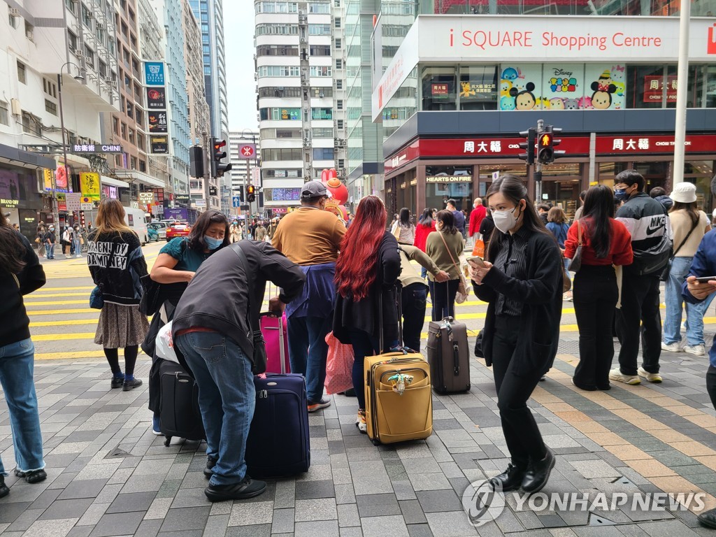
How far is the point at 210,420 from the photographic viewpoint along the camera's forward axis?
333 cm

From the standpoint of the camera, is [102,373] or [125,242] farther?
[102,373]

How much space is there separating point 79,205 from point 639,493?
31.0 m

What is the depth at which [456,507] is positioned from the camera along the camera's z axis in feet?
10.2

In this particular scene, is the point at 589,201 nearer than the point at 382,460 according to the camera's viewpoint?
No

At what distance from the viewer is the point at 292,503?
10.5 ft

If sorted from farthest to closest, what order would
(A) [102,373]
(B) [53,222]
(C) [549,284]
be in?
(B) [53,222], (A) [102,373], (C) [549,284]

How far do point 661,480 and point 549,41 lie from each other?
24805mm

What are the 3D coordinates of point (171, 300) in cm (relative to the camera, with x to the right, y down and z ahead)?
(-157, 27, 430)

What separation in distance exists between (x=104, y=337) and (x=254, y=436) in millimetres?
2810

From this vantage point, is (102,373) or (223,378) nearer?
(223,378)

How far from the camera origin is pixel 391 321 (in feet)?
13.4

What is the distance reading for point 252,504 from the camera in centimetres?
319

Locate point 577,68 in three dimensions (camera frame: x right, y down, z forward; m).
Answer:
(10.47, -9.53, 24.45)

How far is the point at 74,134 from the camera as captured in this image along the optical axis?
39156 mm

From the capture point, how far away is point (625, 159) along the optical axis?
25438 mm

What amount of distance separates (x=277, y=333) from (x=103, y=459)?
5.39 feet

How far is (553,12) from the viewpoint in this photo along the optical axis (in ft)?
79.1

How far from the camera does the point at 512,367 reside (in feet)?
9.94

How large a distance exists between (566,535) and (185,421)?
8.59ft

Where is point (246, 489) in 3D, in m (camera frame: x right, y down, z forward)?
(-0.71, 1.40, 3.24)

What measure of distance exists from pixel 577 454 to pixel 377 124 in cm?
4032

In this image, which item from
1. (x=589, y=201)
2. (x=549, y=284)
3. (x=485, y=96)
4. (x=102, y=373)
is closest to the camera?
(x=549, y=284)
